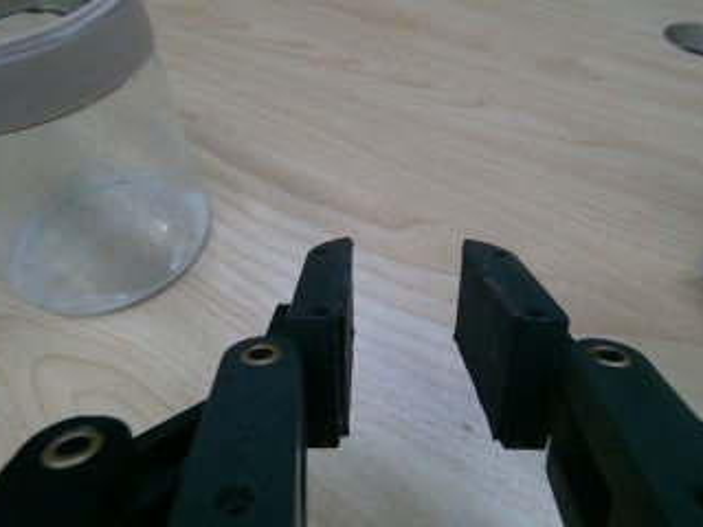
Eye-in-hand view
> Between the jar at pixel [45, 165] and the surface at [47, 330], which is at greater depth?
surface at [47, 330]
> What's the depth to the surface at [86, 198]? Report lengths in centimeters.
14.4
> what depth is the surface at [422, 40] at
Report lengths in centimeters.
30.0
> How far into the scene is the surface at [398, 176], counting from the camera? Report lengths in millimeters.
217
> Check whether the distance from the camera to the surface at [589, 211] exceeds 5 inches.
yes
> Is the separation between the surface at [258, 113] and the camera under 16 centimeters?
no
